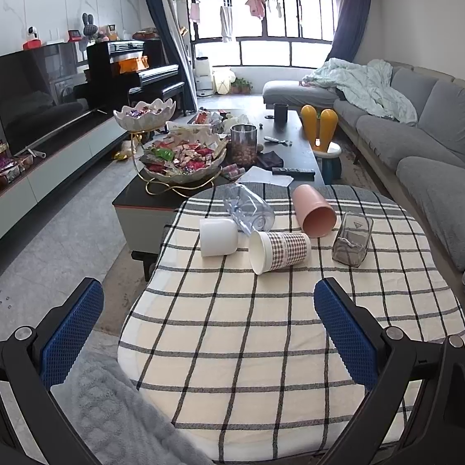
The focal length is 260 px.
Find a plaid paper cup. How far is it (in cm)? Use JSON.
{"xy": [280, 251], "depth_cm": 37.9}
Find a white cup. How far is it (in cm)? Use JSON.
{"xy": [218, 237], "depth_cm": 42.7}
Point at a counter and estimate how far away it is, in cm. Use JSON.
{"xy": [295, 341], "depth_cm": 30.2}
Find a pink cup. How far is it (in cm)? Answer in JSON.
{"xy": [313, 210], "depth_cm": 46.6}
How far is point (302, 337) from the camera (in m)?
0.304
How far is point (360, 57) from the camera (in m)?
2.450
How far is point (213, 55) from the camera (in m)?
4.181
